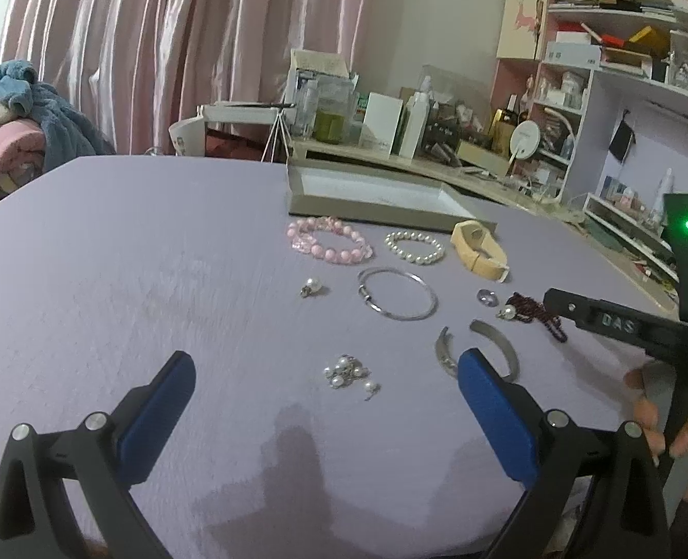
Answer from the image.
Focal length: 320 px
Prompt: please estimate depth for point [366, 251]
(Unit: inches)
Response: 12.3

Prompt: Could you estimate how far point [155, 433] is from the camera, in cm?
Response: 7.0

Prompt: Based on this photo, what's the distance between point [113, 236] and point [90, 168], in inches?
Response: 12.2

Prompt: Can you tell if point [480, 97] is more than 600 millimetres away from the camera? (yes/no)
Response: Yes.

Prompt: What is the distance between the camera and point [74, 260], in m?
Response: 0.205

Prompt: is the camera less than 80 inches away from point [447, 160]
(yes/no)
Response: Yes.

